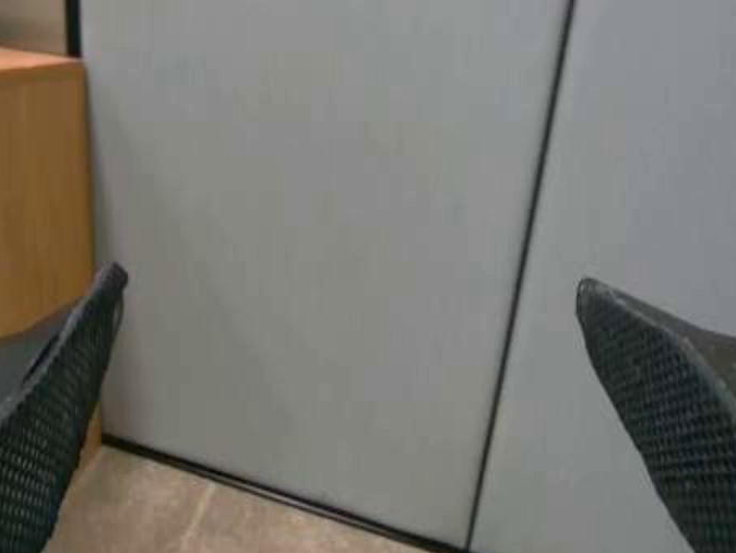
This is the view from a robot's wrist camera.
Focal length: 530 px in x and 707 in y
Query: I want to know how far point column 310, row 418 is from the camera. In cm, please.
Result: 68.6 cm
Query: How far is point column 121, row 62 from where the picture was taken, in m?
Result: 0.607 m
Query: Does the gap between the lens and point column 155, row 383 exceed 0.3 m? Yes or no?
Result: Yes
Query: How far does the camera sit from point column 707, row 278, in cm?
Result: 57.5 cm
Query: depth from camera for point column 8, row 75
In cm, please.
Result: 49.5 cm
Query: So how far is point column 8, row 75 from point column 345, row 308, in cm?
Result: 39.8 cm
